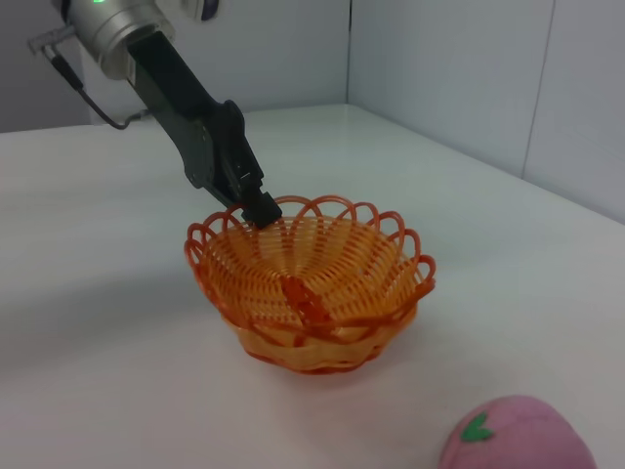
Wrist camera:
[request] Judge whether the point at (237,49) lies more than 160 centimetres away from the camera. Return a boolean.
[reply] False
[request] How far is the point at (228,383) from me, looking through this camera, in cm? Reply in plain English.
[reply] The z-distance from the camera to the point at (228,383) is 33.4 centimetres.
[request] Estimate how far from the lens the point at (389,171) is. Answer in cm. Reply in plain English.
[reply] The image puts the point at (389,171) at a depth of 68.0 centimetres.
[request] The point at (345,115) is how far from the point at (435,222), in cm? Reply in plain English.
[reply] The estimated distance from the point at (345,115) to the point at (435,222) is 42.2 centimetres.
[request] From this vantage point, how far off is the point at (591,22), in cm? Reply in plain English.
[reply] The point at (591,22) sits 56.4 centimetres from the camera.
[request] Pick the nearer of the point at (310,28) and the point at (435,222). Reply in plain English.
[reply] Out of the point at (310,28) and the point at (435,222), closest to the camera is the point at (435,222).
